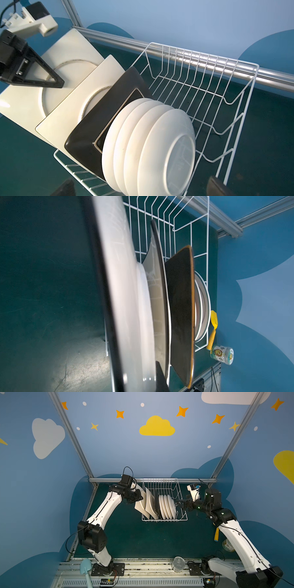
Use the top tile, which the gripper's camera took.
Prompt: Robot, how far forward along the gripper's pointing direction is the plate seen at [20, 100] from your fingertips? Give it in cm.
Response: 16.7 cm

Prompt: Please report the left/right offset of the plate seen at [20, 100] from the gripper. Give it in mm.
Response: left by 204 mm

